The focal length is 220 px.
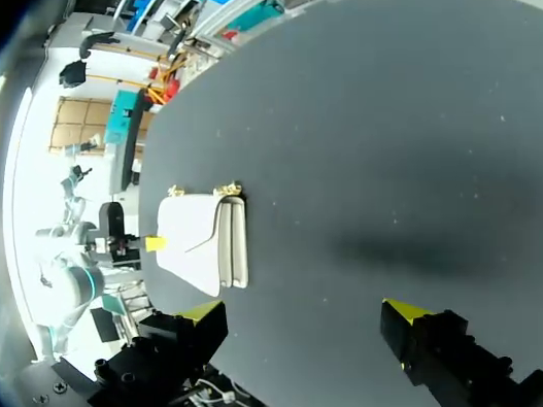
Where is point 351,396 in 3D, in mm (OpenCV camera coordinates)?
(88, 234, 174)

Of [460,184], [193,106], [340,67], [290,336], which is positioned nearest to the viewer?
[460,184]

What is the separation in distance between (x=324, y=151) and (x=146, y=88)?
3.344m

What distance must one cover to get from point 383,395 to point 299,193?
10.26 inches

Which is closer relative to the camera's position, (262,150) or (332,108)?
(332,108)

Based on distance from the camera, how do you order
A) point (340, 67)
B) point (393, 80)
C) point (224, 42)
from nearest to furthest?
1. point (393, 80)
2. point (340, 67)
3. point (224, 42)

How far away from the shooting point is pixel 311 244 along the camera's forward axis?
22.9 centimetres

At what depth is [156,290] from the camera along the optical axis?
0.611 m

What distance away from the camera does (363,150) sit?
0.195m

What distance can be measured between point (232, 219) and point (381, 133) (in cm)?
21.0

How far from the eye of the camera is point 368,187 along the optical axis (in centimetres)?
19.0

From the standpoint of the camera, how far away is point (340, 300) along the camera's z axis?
0.660 feet

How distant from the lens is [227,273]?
0.905 ft

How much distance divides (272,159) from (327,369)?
27.3 centimetres

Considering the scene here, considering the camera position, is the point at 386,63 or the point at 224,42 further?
the point at 224,42

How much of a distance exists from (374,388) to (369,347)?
0.062 meters

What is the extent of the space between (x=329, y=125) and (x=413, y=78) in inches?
4.23

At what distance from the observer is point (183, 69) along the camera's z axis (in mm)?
2557

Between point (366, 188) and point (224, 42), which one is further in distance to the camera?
point (224, 42)

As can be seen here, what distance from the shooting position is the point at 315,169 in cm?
23.0

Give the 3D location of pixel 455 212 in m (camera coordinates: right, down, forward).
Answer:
(0.151, 0.004, 0.133)

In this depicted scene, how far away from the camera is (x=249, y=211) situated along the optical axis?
0.297 meters

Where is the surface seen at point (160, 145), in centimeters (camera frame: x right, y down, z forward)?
(-34.5, -18.0, 59.3)
